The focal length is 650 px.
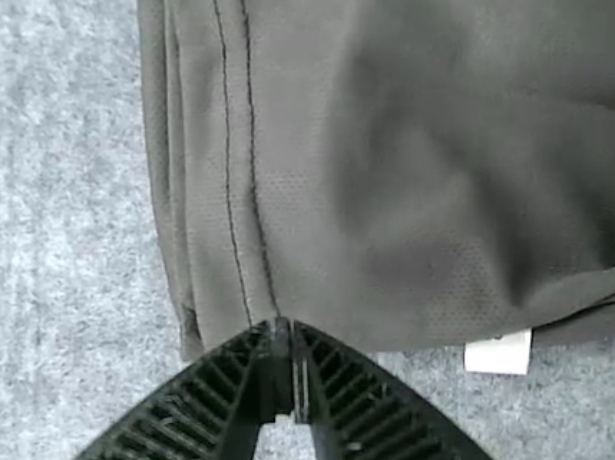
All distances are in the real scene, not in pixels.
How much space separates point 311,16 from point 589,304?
96mm

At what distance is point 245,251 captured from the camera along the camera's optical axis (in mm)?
155

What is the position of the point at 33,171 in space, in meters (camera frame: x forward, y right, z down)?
(0.168, -0.070, -0.015)

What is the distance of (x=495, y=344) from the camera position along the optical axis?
0.536 feet

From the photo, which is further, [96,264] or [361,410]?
[96,264]

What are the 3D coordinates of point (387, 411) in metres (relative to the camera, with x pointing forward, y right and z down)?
(0.098, 0.012, 0.027)

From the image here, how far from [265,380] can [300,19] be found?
0.289ft

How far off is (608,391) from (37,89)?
0.164 meters

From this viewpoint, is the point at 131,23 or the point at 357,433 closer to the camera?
the point at 357,433

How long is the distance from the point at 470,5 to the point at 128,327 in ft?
0.384

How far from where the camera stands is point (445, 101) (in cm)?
15.6

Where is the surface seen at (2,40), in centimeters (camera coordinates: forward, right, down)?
(16.5, -7.7, -4.7)

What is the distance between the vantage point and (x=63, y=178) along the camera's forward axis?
16.8 cm

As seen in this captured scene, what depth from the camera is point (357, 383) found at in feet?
0.343

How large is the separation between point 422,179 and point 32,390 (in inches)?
4.57

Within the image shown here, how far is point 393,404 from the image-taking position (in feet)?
0.326

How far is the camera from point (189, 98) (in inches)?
6.27

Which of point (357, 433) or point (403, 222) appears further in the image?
point (403, 222)

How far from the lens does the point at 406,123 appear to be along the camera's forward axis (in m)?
0.156

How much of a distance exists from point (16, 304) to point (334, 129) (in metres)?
0.095

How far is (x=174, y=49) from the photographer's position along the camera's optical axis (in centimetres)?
16.0
